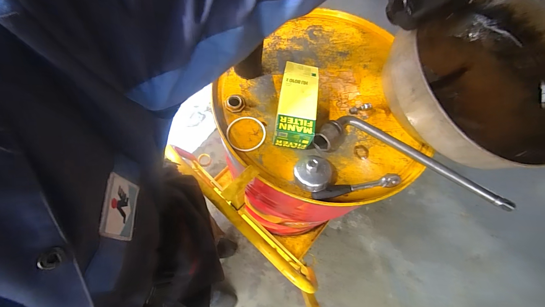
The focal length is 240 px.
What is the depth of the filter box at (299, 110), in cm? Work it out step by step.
Edge pixels: (303, 64), (292, 148)
Physical size across the view ≈ 19.3 cm
Size in pixels = √((303 − 292)² + (148 − 64)²) = 85 px
Depth = focal length × physical size ÷ size in pixels = 240 × 19.3 ÷ 85 = 54.5 cm
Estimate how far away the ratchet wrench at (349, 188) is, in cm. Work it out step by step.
Edge pixels: (311, 195), (401, 178)
Physical size across the view ≈ 19.3 cm
Size in pixels = √((401 − 311)² + (195 − 178)²) = 92 px
Depth = focal length × physical size ÷ size in pixels = 240 × 19.3 ÷ 92 = 50.3 cm
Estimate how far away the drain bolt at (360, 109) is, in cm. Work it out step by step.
Edge pixels: (348, 112), (371, 105)
Physical size across the view ≈ 6.0 cm
Size in pixels = √((371 − 348)² + (112 − 105)²) = 24 px
Depth = focal length × physical size ÷ size in pixels = 240 × 6.0 ÷ 24 = 60.0 cm
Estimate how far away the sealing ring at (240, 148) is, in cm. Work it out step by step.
Edge pixels: (225, 134), (266, 134)
Physical size across the view ≈ 9.3 cm
Size in pixels = 266 − 225 = 41 px
Depth = focal length × physical size ÷ size in pixels = 240 × 9.3 ÷ 41 = 54.4 cm
